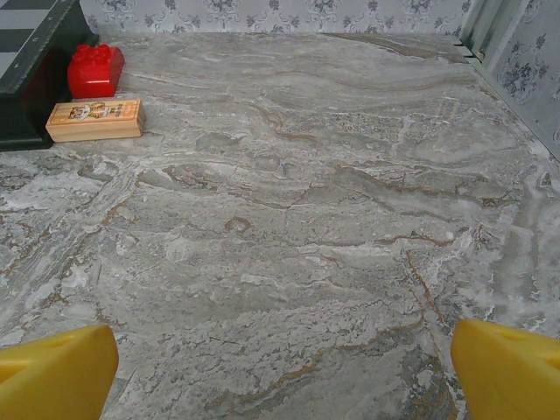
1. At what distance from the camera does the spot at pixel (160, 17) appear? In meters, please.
0.389m.
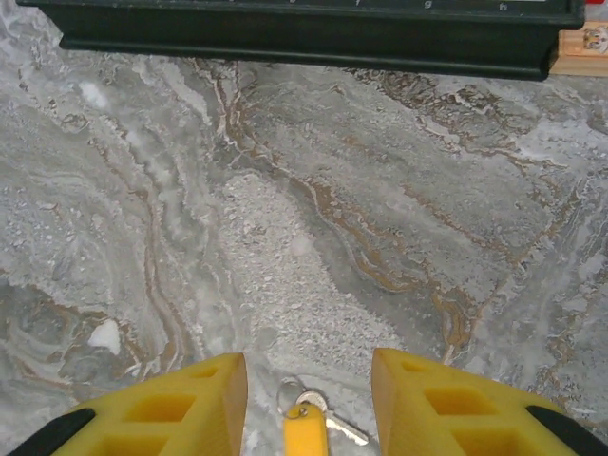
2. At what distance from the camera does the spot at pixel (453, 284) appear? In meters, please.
0.200m.
